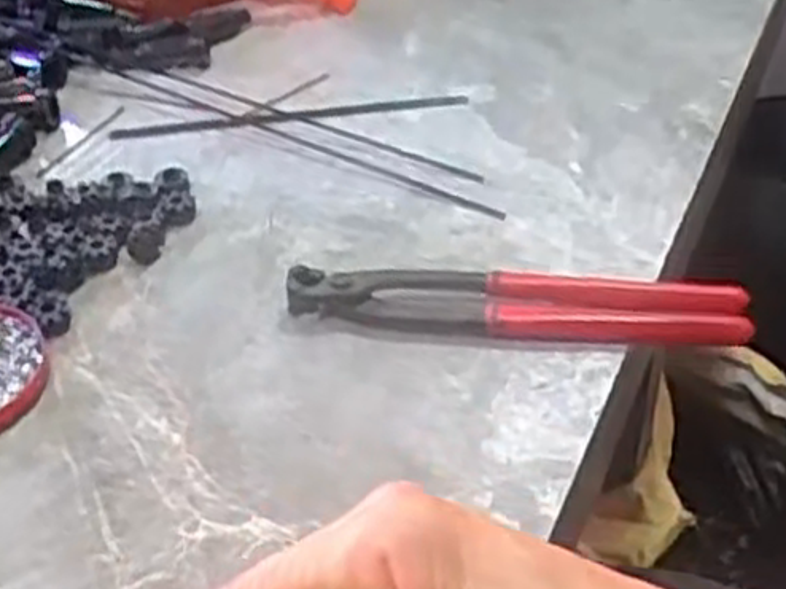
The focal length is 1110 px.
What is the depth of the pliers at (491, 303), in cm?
51.0
